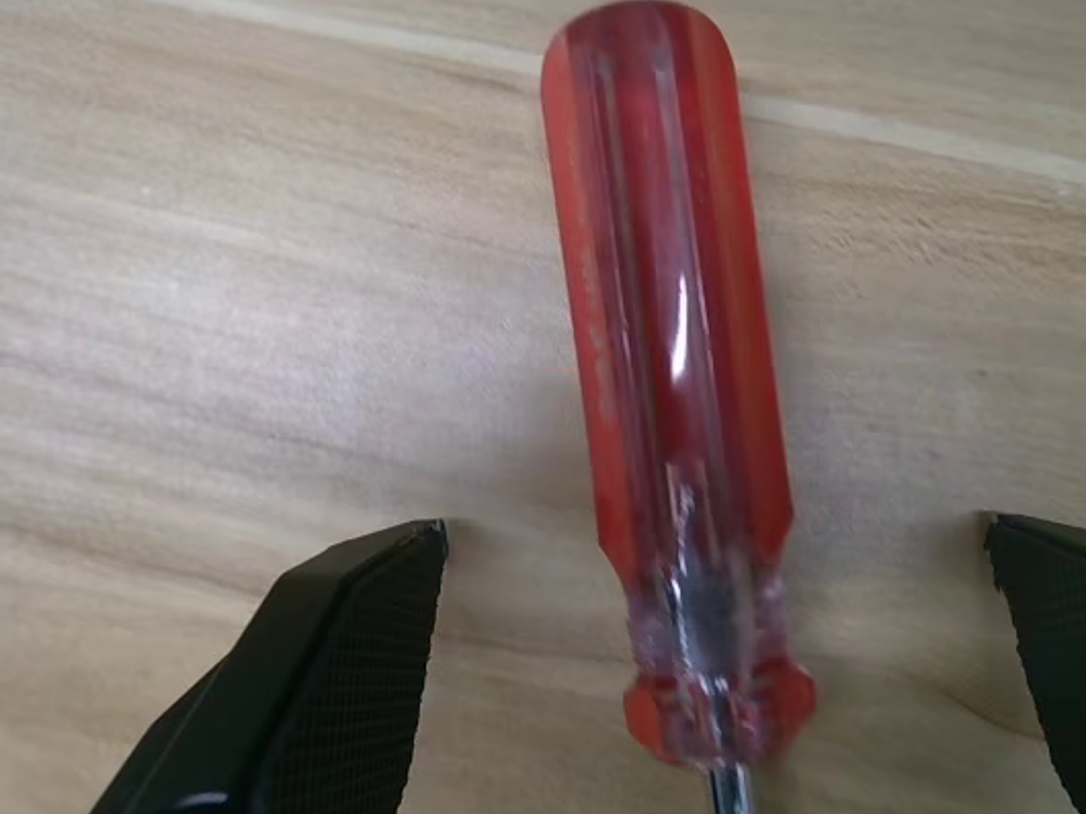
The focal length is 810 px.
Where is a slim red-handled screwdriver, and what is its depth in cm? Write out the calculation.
Position in the image: (675, 425)
Opposite edges: (596, 491), (787, 466)
Apparent size = sqrt((787 - 596)**2 + (491 - 466)**2) = 193 px
True size ~ 2.3 cm
Depth = focal length * true size / apparent size = 810 * 2.3 / 193 = 9.7 cm
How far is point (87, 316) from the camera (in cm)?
11.0
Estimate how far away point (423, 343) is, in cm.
10.7
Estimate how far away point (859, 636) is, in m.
0.107
